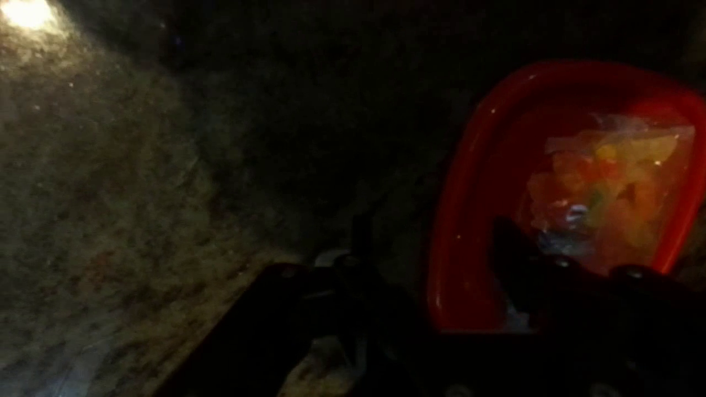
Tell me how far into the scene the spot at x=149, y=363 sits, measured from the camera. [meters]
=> 0.183
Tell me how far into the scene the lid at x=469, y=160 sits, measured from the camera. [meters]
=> 0.177
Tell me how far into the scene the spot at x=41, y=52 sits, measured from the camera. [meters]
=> 0.132
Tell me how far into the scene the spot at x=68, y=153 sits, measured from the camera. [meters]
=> 0.144
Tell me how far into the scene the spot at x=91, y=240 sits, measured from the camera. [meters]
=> 0.157
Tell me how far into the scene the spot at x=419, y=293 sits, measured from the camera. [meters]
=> 0.212
